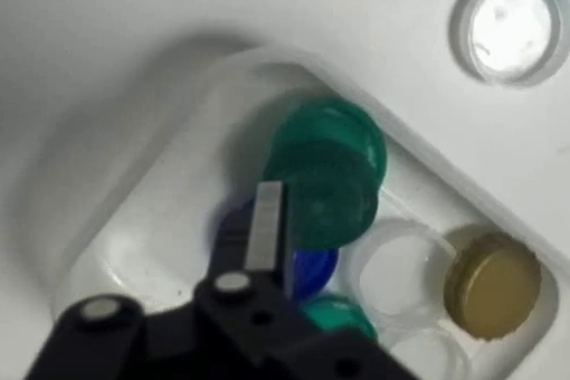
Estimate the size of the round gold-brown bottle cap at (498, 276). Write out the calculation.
Physical span ≈ 3.9 cm
Opposite edges: (463, 330), (521, 243)
Apparent span = √((521 − 463)² + (330 − 243)²) = 105 px
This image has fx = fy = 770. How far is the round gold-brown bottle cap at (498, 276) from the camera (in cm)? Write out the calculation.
Distance from the camera = focal length × physical span ÷ apparent span = 770 × 3.9 ÷ 105 = 28.6 cm
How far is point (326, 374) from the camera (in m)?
0.09
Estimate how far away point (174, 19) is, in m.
0.25
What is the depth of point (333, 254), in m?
0.27
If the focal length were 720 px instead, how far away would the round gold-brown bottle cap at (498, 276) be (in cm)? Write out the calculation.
Distance from the camera = focal length × physical span ÷ apparent span = 720 × 3.9 ÷ 105 = 26.7 cm
